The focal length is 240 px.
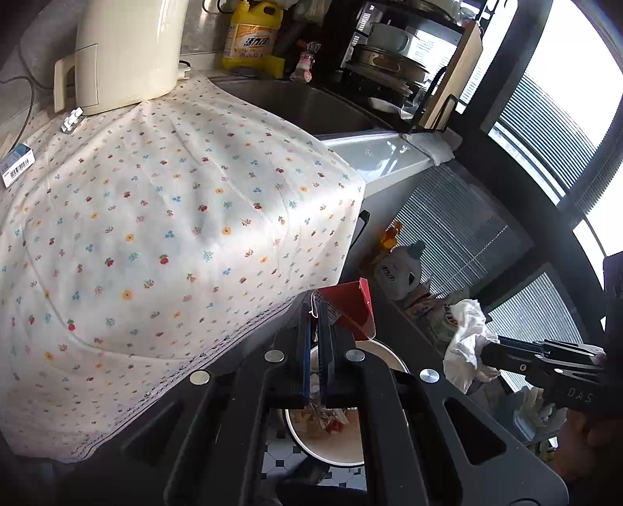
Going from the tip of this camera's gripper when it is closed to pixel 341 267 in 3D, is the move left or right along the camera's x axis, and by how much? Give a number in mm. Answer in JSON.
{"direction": "right", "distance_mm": 44}

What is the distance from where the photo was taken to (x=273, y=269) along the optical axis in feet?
0.780

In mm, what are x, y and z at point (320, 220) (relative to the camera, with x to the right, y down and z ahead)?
(10, -30, 241)

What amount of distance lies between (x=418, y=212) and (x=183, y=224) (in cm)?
78.7

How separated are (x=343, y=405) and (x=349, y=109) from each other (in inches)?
23.27

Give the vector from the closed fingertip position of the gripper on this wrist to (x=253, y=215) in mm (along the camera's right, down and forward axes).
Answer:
(-47, -62, 58)

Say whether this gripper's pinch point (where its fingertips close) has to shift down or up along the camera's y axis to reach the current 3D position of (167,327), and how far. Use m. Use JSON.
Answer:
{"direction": "down", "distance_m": 0.028}

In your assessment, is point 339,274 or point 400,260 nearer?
point 339,274

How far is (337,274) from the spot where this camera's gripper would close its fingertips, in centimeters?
22.6

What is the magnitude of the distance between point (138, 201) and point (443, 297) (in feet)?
2.958

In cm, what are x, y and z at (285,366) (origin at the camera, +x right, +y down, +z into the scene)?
(-0.9, 4.0, 7.5)

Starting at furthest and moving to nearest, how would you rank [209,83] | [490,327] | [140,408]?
[490,327] > [209,83] > [140,408]

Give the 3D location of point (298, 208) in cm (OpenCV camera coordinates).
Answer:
(-1.2, -3.6, 21.3)

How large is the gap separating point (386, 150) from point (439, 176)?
41.4cm

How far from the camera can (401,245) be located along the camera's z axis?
81.1 centimetres

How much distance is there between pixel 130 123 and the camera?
0.745 ft

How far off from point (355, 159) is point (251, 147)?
0.148 metres

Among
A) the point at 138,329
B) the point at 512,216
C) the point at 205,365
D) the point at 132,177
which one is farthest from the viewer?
the point at 512,216

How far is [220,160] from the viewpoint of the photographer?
0.738 ft

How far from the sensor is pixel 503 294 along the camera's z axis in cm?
63.3

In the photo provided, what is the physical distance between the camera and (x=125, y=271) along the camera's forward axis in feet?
0.417

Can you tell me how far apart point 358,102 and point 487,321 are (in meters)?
0.796

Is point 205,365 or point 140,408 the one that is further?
point 205,365

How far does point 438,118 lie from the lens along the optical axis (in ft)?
1.435

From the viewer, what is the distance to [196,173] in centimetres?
20.3

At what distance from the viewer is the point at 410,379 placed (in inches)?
2.65

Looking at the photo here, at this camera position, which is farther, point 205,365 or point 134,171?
point 205,365
